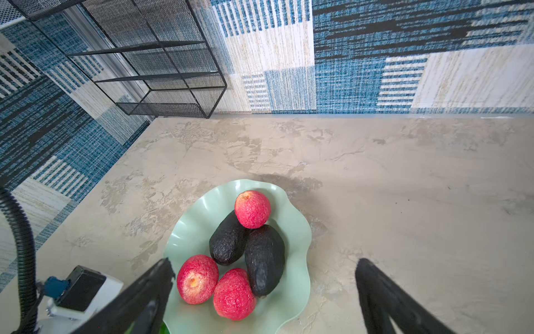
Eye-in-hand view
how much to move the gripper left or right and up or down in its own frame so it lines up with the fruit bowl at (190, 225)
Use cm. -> It's 12.5 centimeters left and 14.9 centimeters down in the gripper's frame.
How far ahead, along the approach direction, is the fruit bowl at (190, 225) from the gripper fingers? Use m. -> 0.188 meters ahead.
